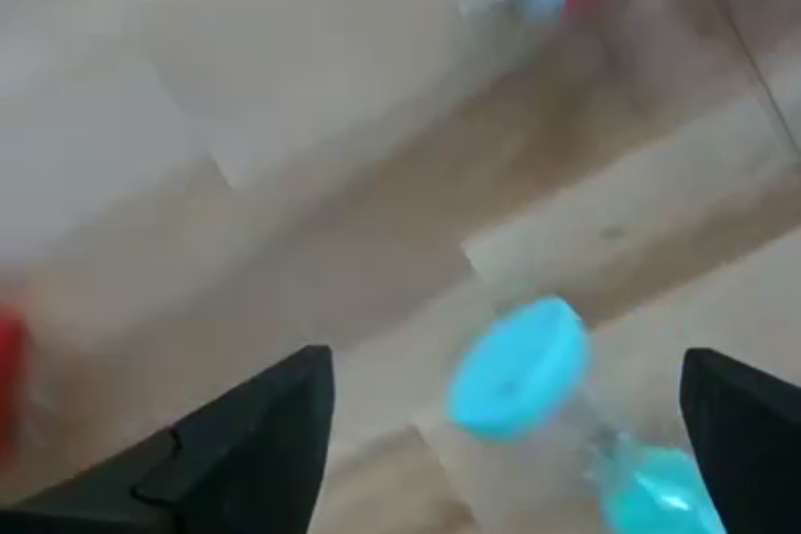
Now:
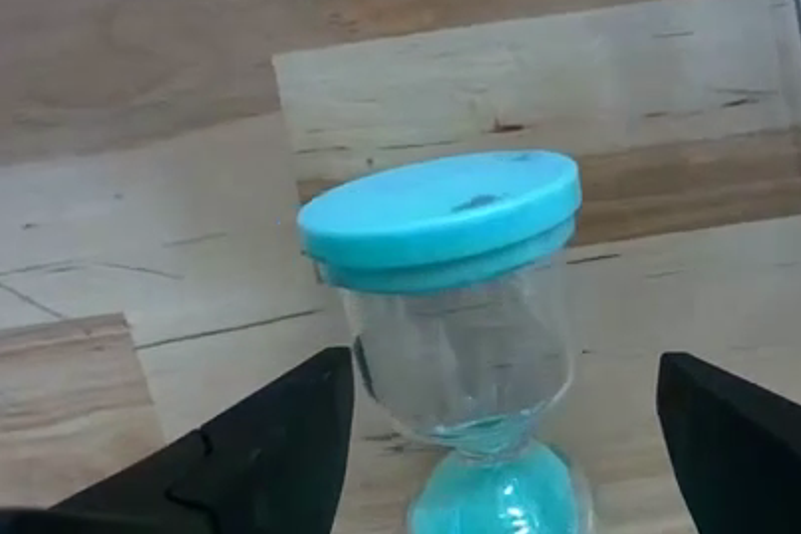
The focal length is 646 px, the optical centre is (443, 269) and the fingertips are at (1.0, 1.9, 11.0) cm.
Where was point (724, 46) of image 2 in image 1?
[734, 137]
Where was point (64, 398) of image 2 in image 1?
[391, 484]
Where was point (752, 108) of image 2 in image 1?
[767, 163]
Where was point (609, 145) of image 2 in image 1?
[679, 222]
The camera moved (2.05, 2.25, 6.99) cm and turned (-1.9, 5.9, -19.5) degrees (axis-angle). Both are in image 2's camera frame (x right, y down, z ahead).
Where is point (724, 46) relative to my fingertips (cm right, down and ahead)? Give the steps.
Match in image 1: (734, 137)
Lens distortion: small
Corrected for the turn = (734, 137) rotated by (1.9, -5.9, 19.5) degrees = (689, 211)
Shift in y = 211 - 46 = 165 px
Pixels from centre = 211 - 269 = -58 px
Depth = (focal length * move down - pixels from centre * move ahead) / shift = (646 * 2.25 - (-58) * 6.99) / 165 = (1453.5 - (-405.42)) / 165 = 1858.92 / 165 = 11.3 cm
Right of the camera = (x - centre x) * depth / focal length = (724 - 443) * 11.3 / 646 = 4.9 cm
Down from the camera = (y - centre y) * depth / focal length = (46 - 269) * 11.3 / 646 = -3.9 cm
Offset = (right, down, depth) - fingertips = (4.9, -3.9, 11.3) - (1.0, 1.9, 11.0) = (3.9, -5.8, 0.3) cm
Would closing now pinch that exact spot? no
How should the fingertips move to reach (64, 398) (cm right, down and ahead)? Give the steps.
Match in image 1: (391, 484)
Lens distortion: small
Corrected for the turn = (391, 484) rotated by (1.9, -5.9, 19.5) degrees = (259, 424)
Shift in x = 259 - 64 = 195 px
Pixels from centre = 259 - 443 = -184 px
Depth = (focal length * move right - pixels from centre * move ahead) / shift = (646 * 2.05 - (-184) * 6.99) / 195 = (1324.3 - (-1286.16)) / 195 = 2610.46 / 195 = 13.4 cm
Right of the camera = (x - centre x) * depth / focal length = (64 - 443) * 13.4 / 646 = -7.9 cm
Down from the camera = (y - centre y) * depth / focal length = (398 - 269) * 13.4 / 646 = 2.7 cm
Offset = (right, down, depth) - fingertips = (-7.9, 2.7, 13.4) - (1.0, 1.9, 11.0) = (-8.9, 0.8, 2.4) cm
Would closing now pinch that exact spot? no
